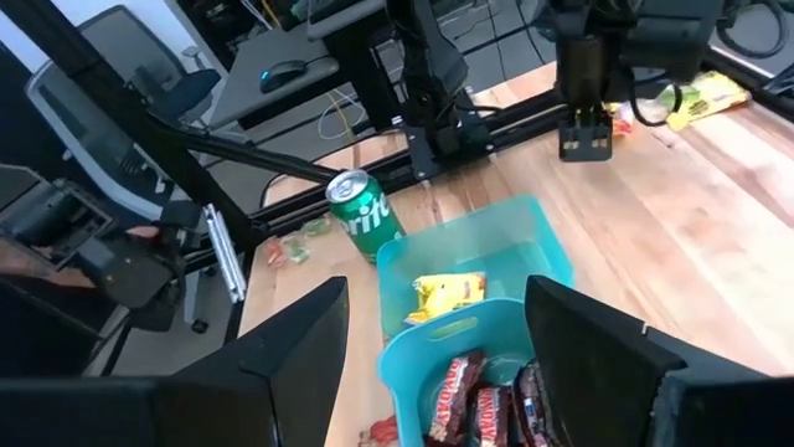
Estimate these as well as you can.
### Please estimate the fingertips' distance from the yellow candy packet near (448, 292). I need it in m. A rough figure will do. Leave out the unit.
0.33

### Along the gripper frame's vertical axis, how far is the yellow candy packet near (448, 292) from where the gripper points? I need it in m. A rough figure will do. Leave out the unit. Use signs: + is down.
0.17

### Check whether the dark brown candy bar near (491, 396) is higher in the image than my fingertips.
no

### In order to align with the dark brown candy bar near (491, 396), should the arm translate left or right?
right

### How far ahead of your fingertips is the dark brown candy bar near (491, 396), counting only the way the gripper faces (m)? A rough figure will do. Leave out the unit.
0.17

